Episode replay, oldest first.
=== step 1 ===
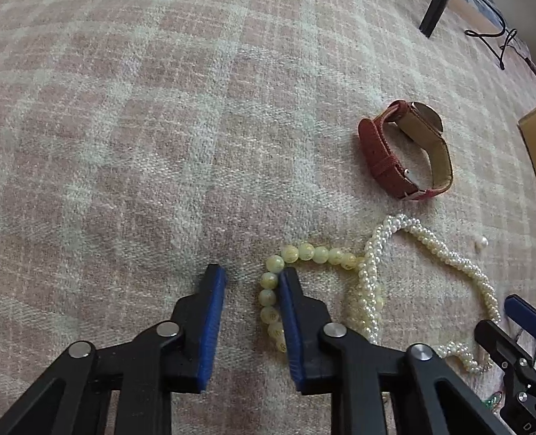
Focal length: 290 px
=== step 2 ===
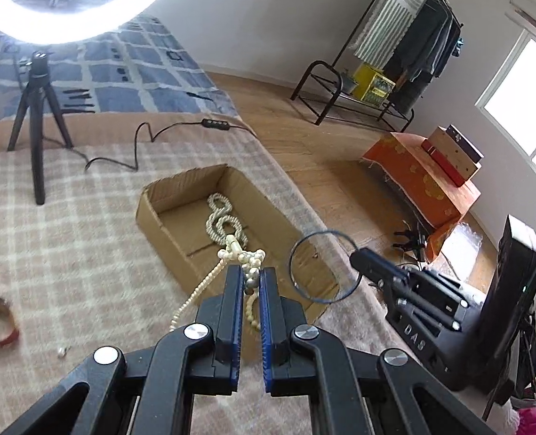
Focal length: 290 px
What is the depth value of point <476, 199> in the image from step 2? Around 67.6 inches
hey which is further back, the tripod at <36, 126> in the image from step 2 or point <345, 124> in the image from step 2 Point <345, 124> in the image from step 2
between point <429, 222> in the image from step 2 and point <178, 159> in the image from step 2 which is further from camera Point <429, 222> in the image from step 2
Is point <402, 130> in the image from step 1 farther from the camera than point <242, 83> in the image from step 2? No
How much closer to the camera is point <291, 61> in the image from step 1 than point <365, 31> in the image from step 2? 55.8 inches
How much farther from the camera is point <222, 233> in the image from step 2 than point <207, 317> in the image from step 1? 13.2 inches
